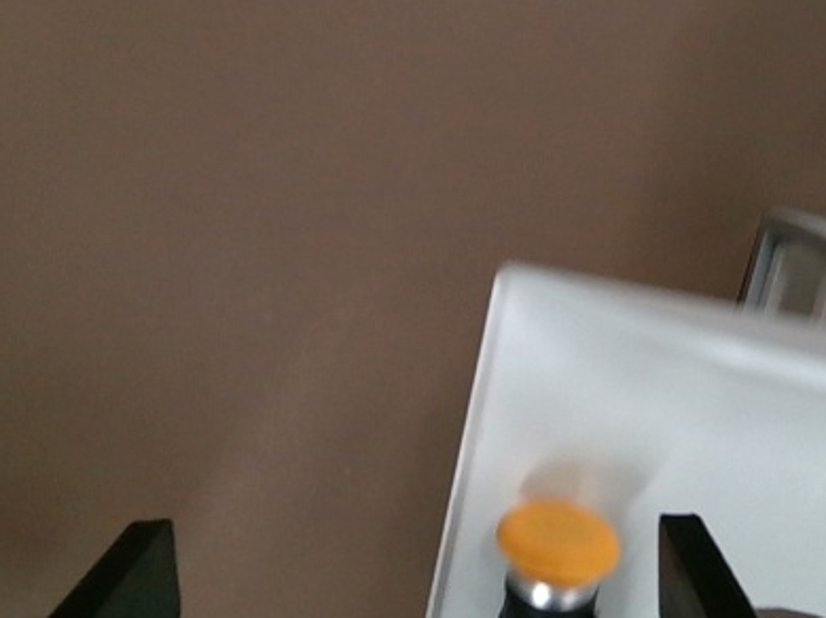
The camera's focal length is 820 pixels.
gap fingertips the button:
10.9 cm.
